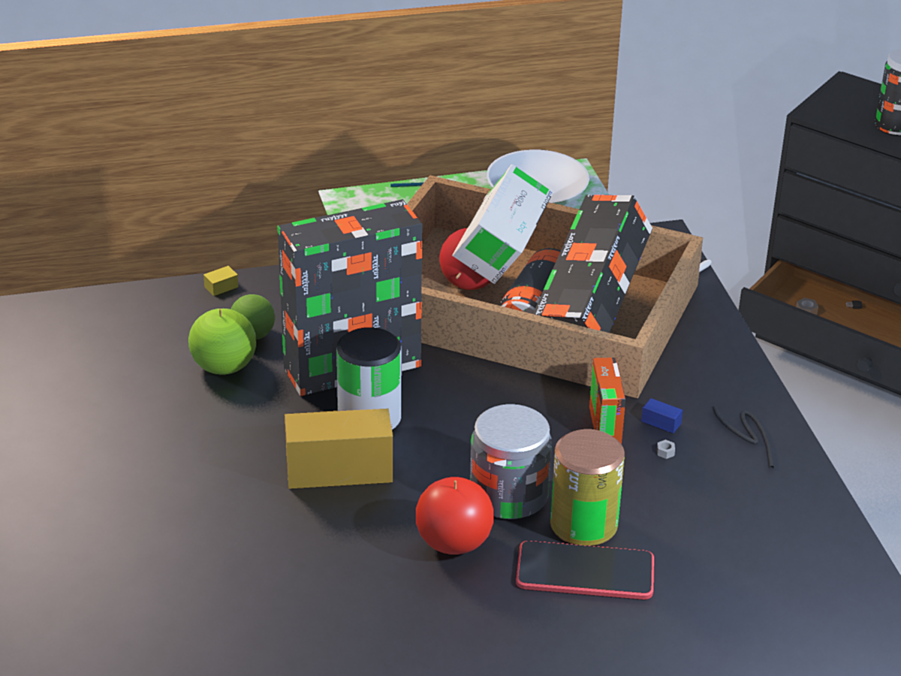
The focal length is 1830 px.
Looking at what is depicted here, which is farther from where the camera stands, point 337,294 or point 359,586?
point 337,294

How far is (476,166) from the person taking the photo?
2823 mm

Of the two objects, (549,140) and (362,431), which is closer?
(362,431)

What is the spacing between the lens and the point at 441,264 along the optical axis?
235.4 cm

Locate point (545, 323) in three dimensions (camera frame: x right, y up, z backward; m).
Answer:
(0.114, 0.018, -2.195)

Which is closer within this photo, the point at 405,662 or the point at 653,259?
the point at 405,662

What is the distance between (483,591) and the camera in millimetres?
1933

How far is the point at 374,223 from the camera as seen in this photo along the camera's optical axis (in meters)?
2.121

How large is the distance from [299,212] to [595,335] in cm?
76.4

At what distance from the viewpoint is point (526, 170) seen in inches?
102.45

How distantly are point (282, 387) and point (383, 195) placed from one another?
45.0 centimetres

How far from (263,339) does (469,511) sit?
18.59 inches

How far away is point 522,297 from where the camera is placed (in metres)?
2.242

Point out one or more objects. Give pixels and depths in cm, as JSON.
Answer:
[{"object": "block", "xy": [339, 448], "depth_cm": 203.3}, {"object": "box", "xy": [607, 397], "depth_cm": 208.4}]

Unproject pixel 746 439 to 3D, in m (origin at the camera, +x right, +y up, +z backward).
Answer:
(0.346, -0.118, -2.140)

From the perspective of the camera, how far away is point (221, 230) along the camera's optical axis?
9.138 feet

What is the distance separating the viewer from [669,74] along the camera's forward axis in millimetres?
4791

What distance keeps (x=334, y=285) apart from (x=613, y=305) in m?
0.351
